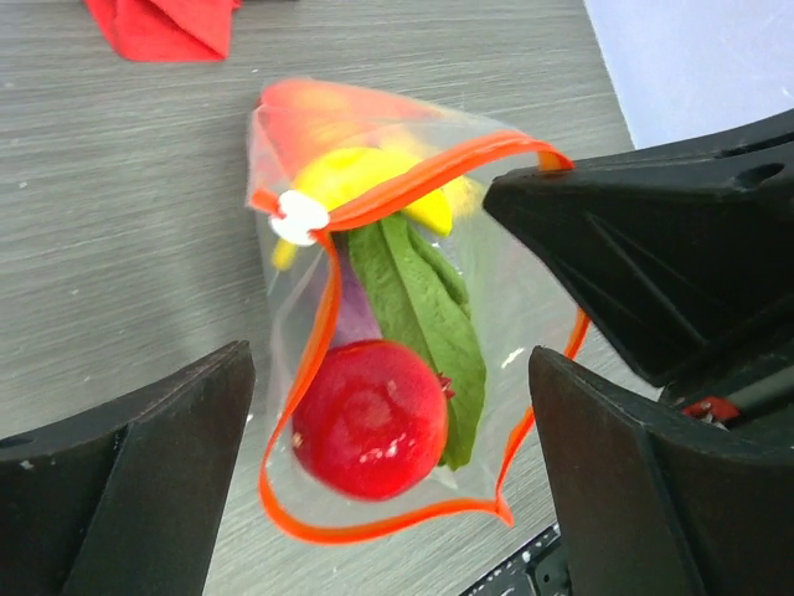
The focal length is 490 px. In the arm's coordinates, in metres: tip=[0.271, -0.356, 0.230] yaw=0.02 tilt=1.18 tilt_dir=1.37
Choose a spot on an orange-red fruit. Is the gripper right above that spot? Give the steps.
Orange-red fruit: pixel (370, 415)
Where the gripper would land: (246, 388)
Gap right in the image ≈ 0.028 m
Gap up in the image ≈ -0.018 m
Image right, in the arm's axes = (cos(yaw), sin(yaw)) = (cos(0.02), sin(0.02)) = (1.000, 0.020)
Image up, in the arm's axes = (-sin(yaw), cos(yaw)) = (-0.020, 1.000)
Move = gap right · image right + gap up · image up = 0.028 · (1.000, 0.020) + (-0.018) · (-0.020, 1.000) = (0.028, -0.017) m
Goal = tip + move = (0.271, -0.356) + (0.028, -0.017) = (0.299, -0.373) m
Length of the move = √(0.028² + (-0.017)²) = 0.033 m
Lined up (within 0.02 m)? 0.033 ≥ 0.02, so no
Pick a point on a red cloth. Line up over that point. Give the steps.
Red cloth: pixel (144, 30)
Where the gripper would land: (246, 388)
Gap right in the image ≈ -0.090 m
Gap up in the image ≈ 0.230 m
Image right, in the arm's axes = (cos(yaw), sin(yaw)) = (cos(0.02), sin(0.02)) = (1.000, 0.020)
Image up, in the arm's axes = (-sin(yaw), cos(yaw)) = (-0.020, 1.000)
Move = gap right · image right + gap up · image up = -0.090 · (1.000, 0.020) + 0.230 · (-0.020, 1.000) = (-0.095, 0.228) m
Goal = tip + move = (0.271, -0.356) + (-0.095, 0.228) = (0.176, -0.128) m
Length of the move = √((-0.095)² + 0.228²) = 0.247 m
Already lined up (within 0.02 m)? 0.247 ≥ 0.02, so no
